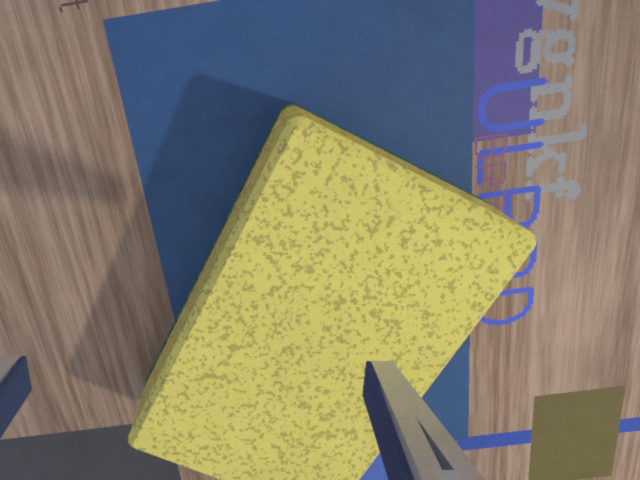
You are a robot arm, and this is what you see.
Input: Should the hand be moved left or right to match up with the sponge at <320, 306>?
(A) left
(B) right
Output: (B) right
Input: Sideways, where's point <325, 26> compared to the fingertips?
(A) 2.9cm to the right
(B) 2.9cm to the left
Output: (A) 2.9cm to the right
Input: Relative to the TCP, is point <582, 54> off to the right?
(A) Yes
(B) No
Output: (A) Yes
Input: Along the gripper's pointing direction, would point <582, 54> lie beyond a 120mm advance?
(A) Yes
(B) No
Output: (B) No
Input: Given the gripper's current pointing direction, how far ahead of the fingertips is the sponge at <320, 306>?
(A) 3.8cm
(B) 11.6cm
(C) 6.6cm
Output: (A) 3.8cm
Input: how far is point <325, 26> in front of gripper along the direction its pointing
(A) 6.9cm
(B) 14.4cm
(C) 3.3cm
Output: (A) 6.9cm
